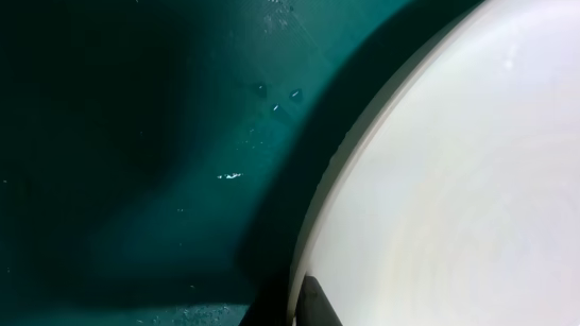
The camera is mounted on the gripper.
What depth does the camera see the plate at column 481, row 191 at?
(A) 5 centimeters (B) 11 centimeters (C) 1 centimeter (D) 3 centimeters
B
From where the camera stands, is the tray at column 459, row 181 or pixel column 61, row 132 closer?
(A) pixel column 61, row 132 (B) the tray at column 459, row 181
A
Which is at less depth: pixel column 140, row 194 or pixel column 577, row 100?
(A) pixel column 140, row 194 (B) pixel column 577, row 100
A
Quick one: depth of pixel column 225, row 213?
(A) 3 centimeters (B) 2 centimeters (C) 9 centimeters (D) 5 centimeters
C
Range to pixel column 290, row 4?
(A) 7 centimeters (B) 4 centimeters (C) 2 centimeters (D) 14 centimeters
A
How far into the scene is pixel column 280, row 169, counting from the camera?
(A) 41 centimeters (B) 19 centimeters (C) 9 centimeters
C
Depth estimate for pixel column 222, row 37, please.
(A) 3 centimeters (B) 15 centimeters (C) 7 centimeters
C
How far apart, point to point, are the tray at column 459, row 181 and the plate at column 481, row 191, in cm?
1 centimeter
